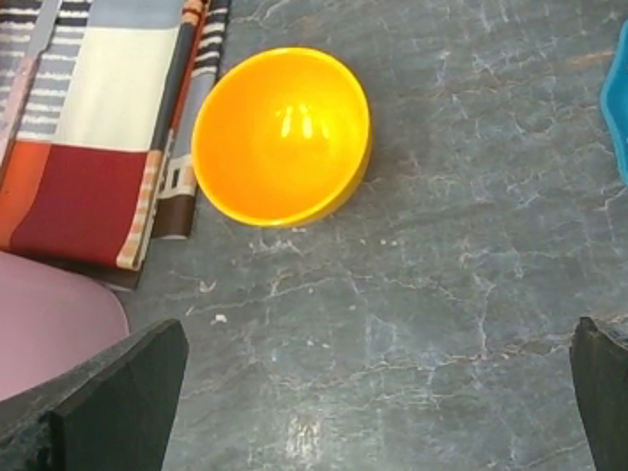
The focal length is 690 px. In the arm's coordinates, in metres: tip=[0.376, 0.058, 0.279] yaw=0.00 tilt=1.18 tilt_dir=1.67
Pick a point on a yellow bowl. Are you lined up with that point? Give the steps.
Yellow bowl: pixel (285, 131)
Where the gripper would land if lowered straight down: (493, 410)
Offset right in the picture ≈ -0.119 m
Offset up in the picture ≈ 0.175 m
Picture right, in the arm's axes = (cos(yaw), sin(yaw)) = (cos(0.00), sin(0.00)) = (1.000, 0.000)
Picture up, in the arm's axes = (-sin(yaw), cos(yaw)) = (0.000, 1.000)
Move = offset right × picture right + offset up × picture up = -0.119 × (1.000, 0.000) + 0.175 × (0.000, 1.000) = (-0.119, 0.175) m
Target = tip + move = (0.376, 0.058) + (-0.119, 0.175) = (0.257, 0.233) m
Length of the move = √((-0.119)² + 0.175²) = 0.212 m
Lined up (within 0.02 m)? 0.212 ≥ 0.02, so no
